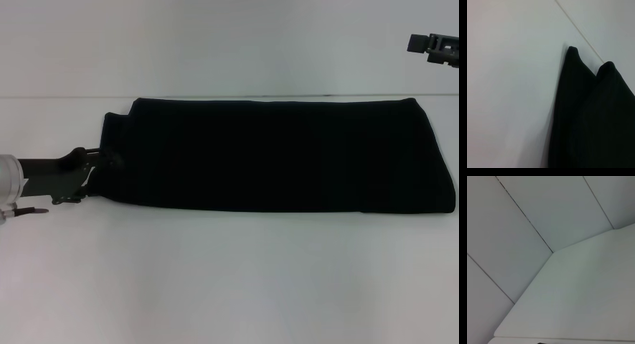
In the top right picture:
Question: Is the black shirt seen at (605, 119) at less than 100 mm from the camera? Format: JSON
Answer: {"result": false}

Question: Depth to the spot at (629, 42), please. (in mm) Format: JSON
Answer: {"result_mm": 483}

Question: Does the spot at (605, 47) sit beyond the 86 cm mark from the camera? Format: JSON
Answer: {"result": false}

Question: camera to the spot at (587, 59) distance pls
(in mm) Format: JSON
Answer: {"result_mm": 316}

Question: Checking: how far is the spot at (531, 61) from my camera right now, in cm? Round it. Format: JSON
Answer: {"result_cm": 22}

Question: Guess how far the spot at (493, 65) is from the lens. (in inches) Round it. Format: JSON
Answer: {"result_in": 7}

